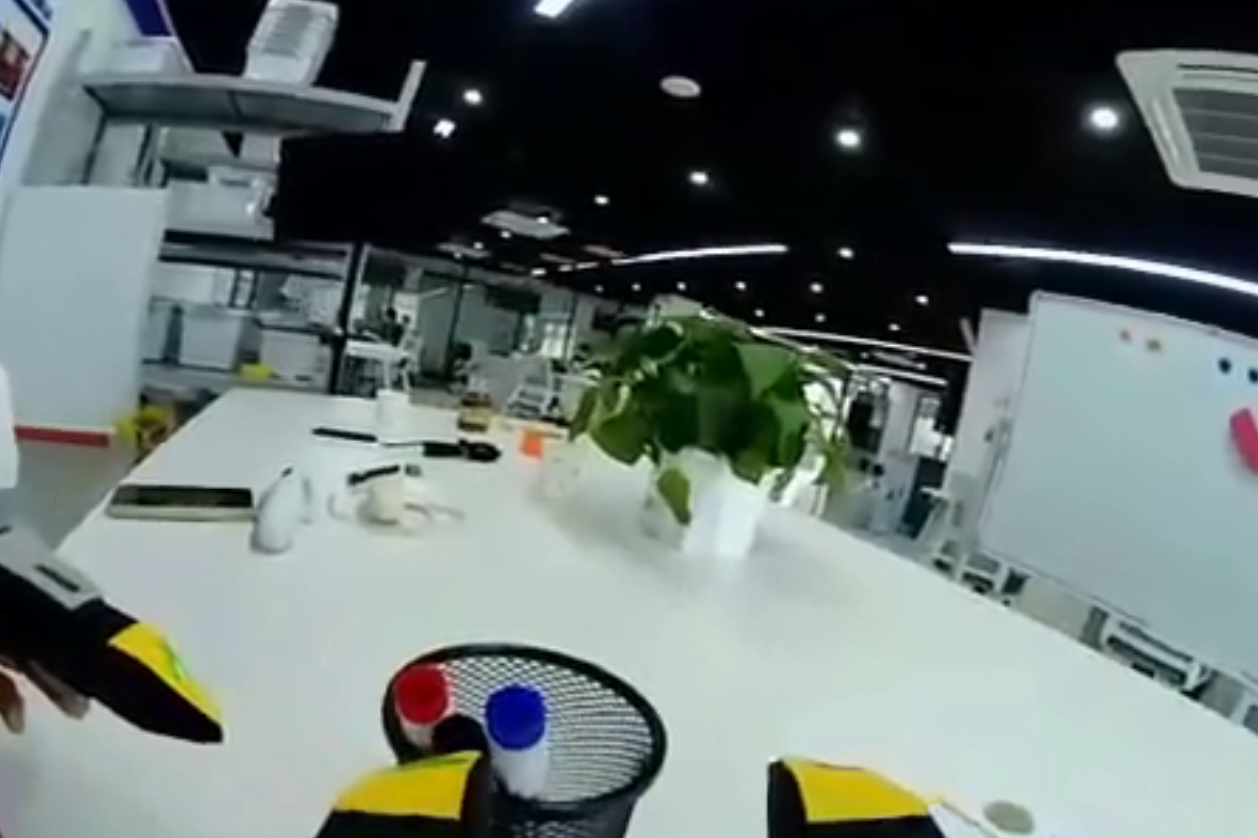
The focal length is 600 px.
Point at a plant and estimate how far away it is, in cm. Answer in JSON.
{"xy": [689, 382], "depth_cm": 66.5}
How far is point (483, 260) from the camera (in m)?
4.860
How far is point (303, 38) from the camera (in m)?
1.669
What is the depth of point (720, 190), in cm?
415.8
